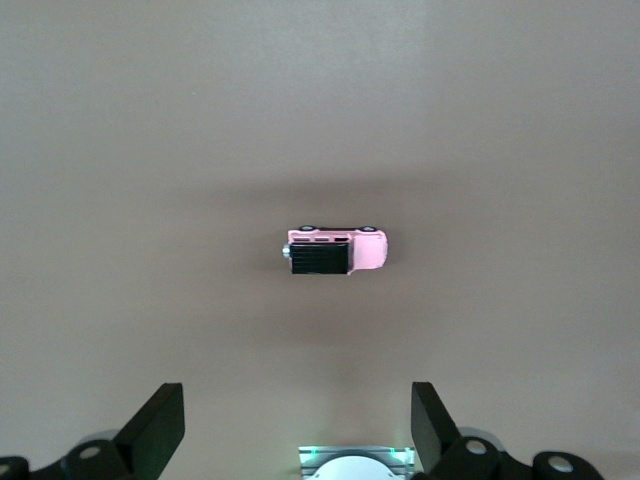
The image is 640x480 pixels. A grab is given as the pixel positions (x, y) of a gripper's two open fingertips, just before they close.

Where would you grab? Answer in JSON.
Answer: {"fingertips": [[332, 215], [335, 279]]}

